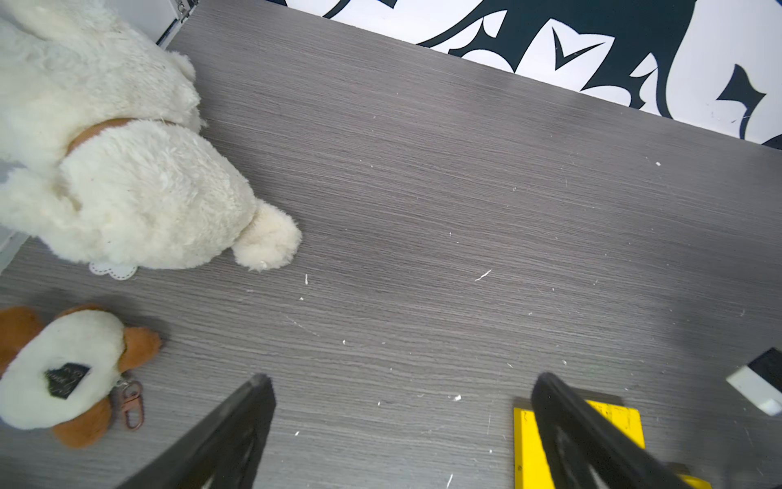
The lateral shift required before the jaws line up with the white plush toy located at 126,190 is 175 millimetres to the left.
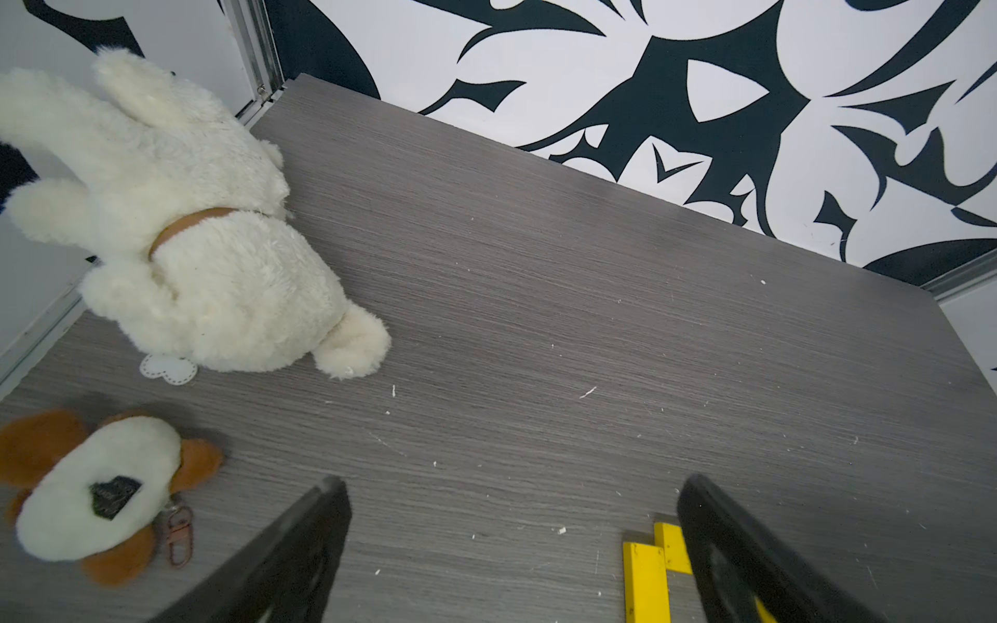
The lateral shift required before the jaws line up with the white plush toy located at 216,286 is 177 millimetres to the left.
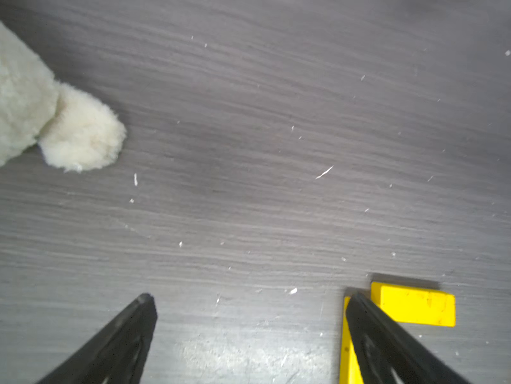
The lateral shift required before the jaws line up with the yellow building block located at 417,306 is 172 millimetres to the right.
